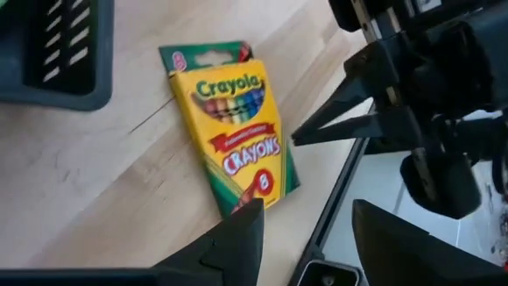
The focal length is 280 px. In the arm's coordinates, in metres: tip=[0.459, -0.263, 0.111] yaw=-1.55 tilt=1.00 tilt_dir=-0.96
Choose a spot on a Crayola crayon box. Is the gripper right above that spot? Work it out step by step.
Crayola crayon box: at (222, 92)
Spot straight below the gripper: (184, 207)
Gap right in the picture: about 0.015 m
Gap up in the picture: about 0.070 m
Picture right, in the arm's axes = (cos(yaw), sin(yaw)) = (cos(-1.55), sin(-1.55)) = (0.021, -1.000)
Picture up, in the arm's axes = (-sin(yaw), cos(yaw)) = (1.000, 0.021)
Move = gap right * picture right + gap up * picture up = 0.015 * (0.021, -1.000) + 0.070 * (1.000, 0.021) = (0.070, -0.014) m
Goal = tip + move = (0.459, -0.263) + (0.070, -0.014) = (0.529, -0.277) m
Length of the move = sqrt(0.070^2 + (-0.014)^2) = 0.071 m
Lined up (within 0.02 m)? 0.071 >= 0.02, so no
